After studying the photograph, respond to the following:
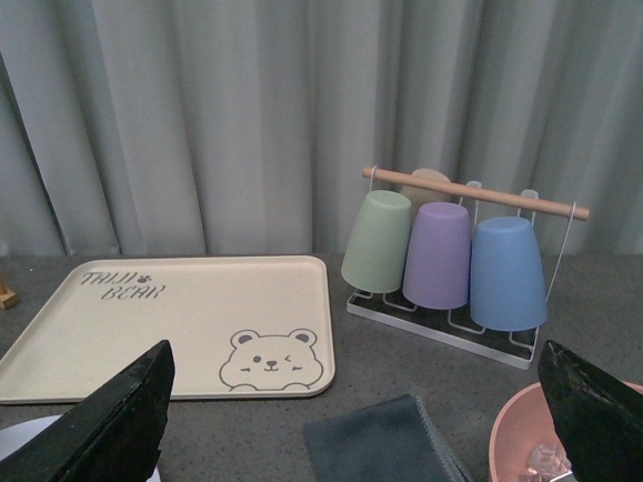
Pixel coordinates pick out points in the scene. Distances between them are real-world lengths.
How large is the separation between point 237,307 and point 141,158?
251 millimetres

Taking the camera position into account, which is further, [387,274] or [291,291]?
[291,291]

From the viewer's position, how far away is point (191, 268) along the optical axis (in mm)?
681

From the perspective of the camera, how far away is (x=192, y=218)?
0.688m

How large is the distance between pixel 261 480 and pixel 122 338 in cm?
26.9

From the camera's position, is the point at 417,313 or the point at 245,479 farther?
the point at 417,313

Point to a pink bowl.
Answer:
(543, 447)

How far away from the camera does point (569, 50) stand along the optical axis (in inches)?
24.43

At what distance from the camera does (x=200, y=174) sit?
2.182 feet

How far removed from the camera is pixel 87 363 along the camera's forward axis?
1.643ft

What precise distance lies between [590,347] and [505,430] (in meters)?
0.277

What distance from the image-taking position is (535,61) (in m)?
0.597

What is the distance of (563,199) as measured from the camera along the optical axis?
2.313ft

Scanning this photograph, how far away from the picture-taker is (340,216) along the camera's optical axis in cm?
71.7

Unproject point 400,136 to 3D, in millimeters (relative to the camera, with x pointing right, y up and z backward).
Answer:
(120, 160, -682)

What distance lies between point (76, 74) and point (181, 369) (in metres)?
0.419

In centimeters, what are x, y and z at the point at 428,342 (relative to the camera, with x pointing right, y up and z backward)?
(12.9, -12.4, -53.7)
